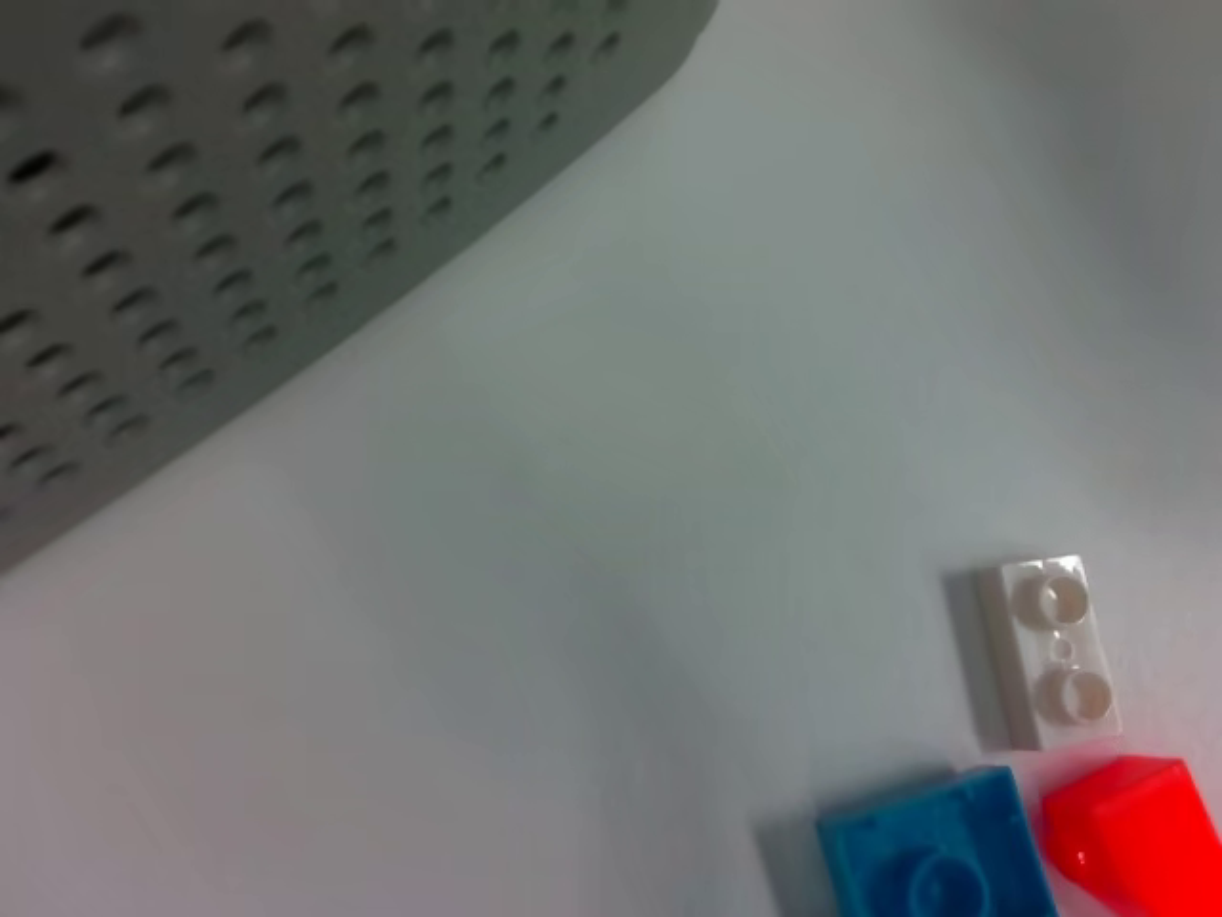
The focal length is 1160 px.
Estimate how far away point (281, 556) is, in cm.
18.6
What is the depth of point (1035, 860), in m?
0.183
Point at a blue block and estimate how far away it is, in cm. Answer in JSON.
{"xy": [948, 849], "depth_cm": 18.4}
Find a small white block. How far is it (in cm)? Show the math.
Position in the image: (1058, 696)
Endpoints: (1029, 563), (1069, 744)
Span in pixels = √((1069 − 1029)² + (744 − 563)²) = 185 px
Real span ≈ 3.0 cm
Distance from the camera = focal length × real span / span in pixels = 1160 × 3.0 / 185 = 18.8 cm
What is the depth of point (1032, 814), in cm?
19.4
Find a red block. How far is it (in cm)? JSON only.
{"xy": [1131, 830], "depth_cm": 18.3}
